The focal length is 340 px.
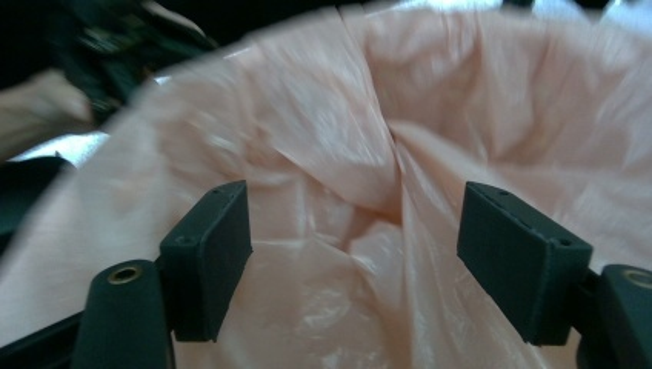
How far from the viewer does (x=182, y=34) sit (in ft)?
0.823

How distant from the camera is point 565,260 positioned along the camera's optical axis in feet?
0.225

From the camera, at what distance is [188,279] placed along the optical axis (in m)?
0.069

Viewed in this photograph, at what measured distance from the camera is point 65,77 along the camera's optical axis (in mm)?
205

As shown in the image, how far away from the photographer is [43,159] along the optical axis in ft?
1.147

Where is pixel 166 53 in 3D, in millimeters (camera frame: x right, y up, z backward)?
(-114, 94, -239)

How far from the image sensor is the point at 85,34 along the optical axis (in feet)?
0.686

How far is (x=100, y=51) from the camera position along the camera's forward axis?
210 mm

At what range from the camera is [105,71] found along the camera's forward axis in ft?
0.693

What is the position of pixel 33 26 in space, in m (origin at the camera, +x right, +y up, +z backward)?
(-0.178, 0.096, -0.203)

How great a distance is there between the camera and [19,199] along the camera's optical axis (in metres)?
0.328
